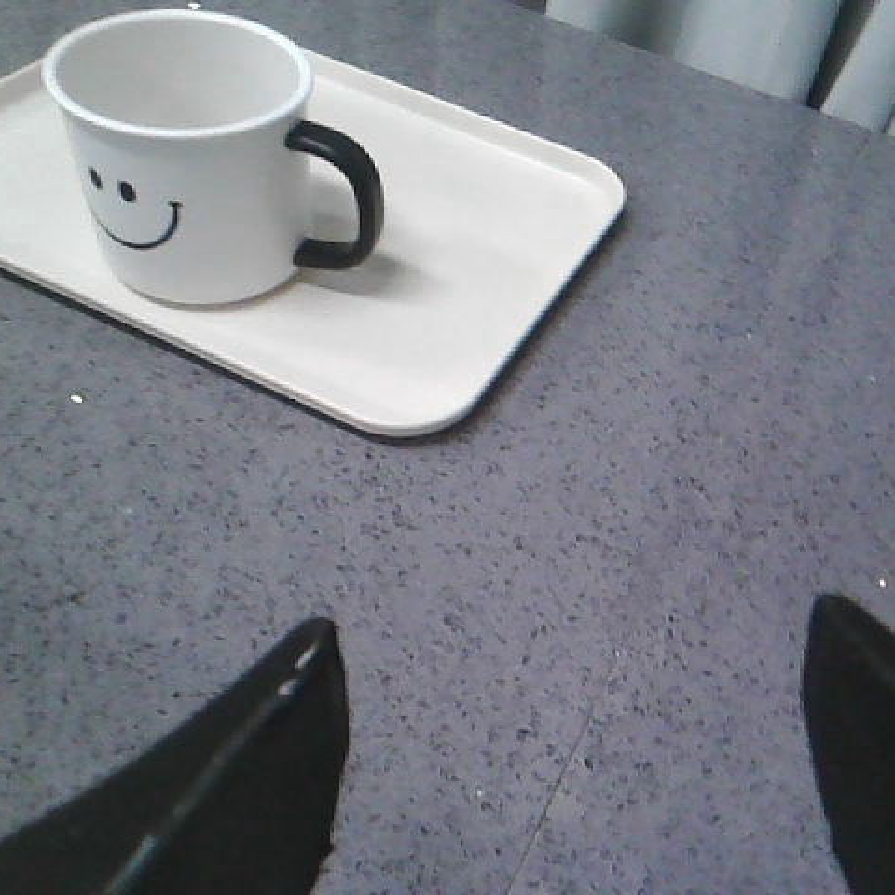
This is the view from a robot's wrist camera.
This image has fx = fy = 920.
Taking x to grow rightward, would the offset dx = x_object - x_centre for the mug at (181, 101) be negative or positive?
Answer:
Negative.
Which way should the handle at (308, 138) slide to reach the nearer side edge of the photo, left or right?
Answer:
Left.
